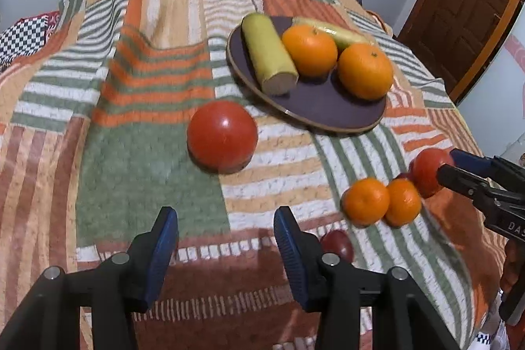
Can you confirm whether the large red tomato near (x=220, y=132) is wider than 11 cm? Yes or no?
No.
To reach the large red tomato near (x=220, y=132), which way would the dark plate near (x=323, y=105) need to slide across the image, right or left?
Left.
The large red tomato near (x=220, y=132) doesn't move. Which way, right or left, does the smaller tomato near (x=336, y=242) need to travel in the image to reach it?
Left.
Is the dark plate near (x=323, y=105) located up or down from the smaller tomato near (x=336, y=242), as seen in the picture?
Up.
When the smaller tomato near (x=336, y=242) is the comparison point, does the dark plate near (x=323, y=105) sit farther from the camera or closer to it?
Farther.
